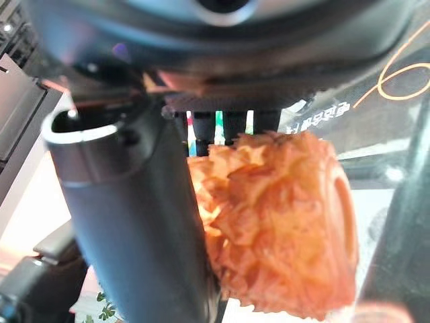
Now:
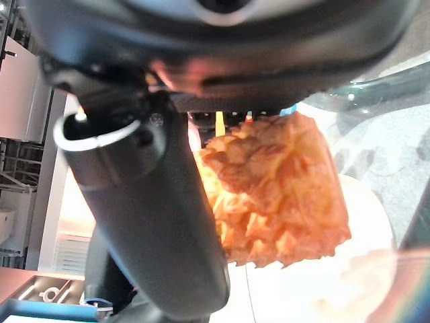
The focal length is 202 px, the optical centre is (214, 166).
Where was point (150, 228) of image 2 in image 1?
moved
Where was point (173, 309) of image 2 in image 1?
out of view
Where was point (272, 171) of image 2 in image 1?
moved
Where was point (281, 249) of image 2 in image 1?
moved
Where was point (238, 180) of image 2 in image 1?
moved
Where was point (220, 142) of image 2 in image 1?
moved
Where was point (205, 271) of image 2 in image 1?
on the gripper
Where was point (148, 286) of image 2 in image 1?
on the gripper
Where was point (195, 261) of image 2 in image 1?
on the gripper
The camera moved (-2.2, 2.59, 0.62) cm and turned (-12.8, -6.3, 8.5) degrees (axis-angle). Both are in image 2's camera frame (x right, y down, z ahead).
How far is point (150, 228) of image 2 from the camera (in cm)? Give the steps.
In image 1: it moved, so can't triangulate
Estimated depth ≈ 5.8 cm
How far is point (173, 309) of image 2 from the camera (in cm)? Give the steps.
In image 1: out of view, so can't triangulate
Estimated depth ≈ 7.8 cm
